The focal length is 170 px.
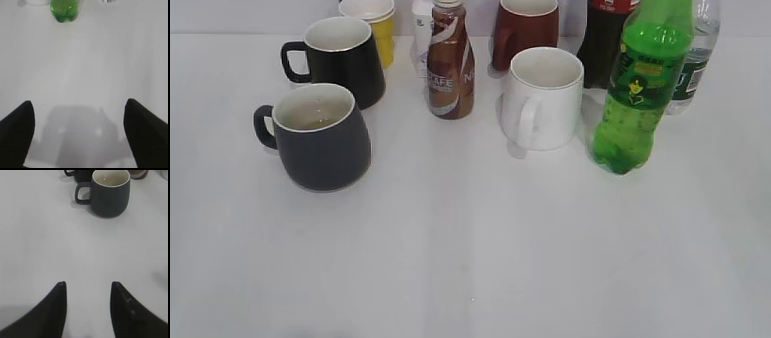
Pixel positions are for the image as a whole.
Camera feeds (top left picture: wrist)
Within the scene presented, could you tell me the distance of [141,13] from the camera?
1.225 feet

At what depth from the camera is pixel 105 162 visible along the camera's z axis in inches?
9.50

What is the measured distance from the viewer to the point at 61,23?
1.163ft

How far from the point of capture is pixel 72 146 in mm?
249

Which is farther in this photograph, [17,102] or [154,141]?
[17,102]

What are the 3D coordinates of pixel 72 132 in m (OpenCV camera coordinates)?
(-0.016, 0.071, 0.257)

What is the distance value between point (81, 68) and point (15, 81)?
0.12 meters

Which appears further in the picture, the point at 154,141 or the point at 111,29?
the point at 111,29

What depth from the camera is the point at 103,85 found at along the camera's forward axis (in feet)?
0.96

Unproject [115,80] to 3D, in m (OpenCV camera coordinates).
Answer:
(0.055, -0.006, 0.297)

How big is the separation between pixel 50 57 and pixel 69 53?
36 millimetres

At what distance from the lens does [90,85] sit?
292 mm

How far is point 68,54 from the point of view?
319 millimetres

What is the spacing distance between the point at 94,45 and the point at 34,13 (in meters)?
0.15

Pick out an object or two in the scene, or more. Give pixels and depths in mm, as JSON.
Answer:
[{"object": "sprite", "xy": [63, 8], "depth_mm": 333}]

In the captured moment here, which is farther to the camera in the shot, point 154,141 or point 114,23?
point 114,23

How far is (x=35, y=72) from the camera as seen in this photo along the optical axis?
0.984 ft

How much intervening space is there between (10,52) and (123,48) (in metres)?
0.21
